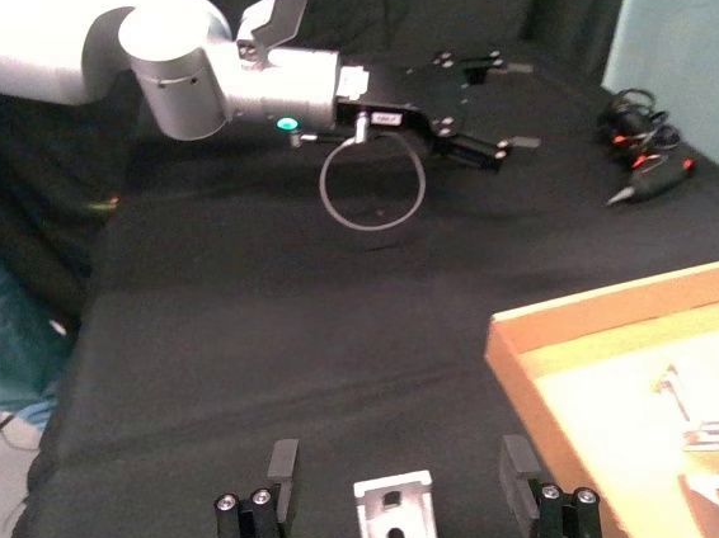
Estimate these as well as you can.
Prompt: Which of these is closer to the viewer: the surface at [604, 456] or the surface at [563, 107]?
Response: surface at [604, 456]

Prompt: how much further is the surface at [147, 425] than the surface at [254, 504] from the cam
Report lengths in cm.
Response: 16.7

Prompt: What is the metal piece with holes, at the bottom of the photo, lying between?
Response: It is lying between the two fingers of the gripper nearest the camera.

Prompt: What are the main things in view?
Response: A silver robot arm with a black gripper, a metal bracket with holes, an open cardboard-coloured box, a dark corded tool and a black cloth are in view.

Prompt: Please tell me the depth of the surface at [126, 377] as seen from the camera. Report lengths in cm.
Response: 32.5

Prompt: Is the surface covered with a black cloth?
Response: Yes, it is black.

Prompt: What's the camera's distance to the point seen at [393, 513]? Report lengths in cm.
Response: 24.7

